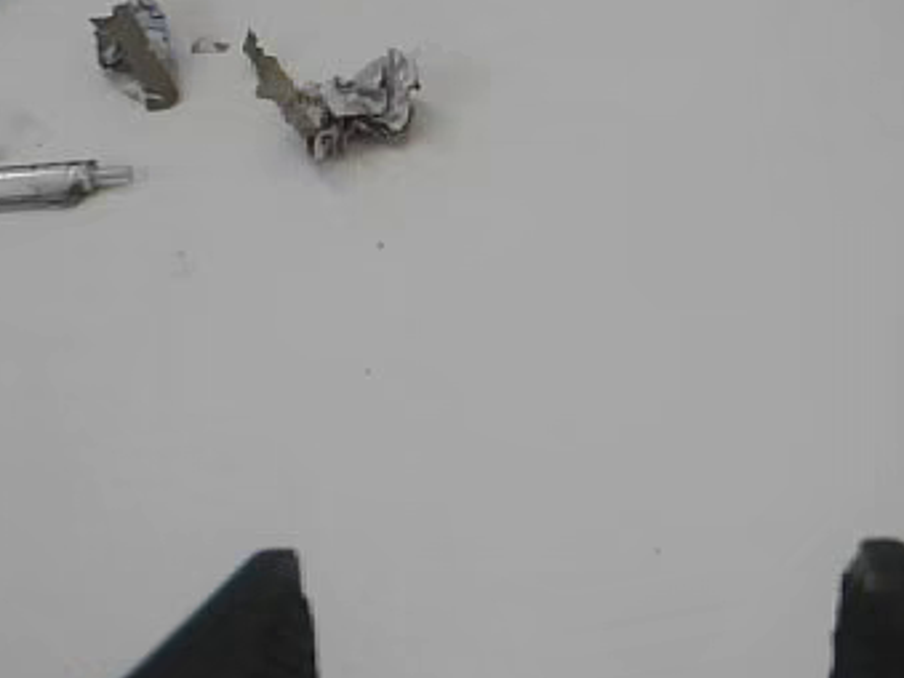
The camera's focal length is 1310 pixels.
* **the paper scrap at pixel (x=134, y=36) left-right relation to gripper:** Left
* **the grey pen at pixel (x=46, y=182) ahead of fingertips along the approach axis:** 324mm
* **distance from camera to the paper scrap at pixel (x=134, y=36):** 469mm
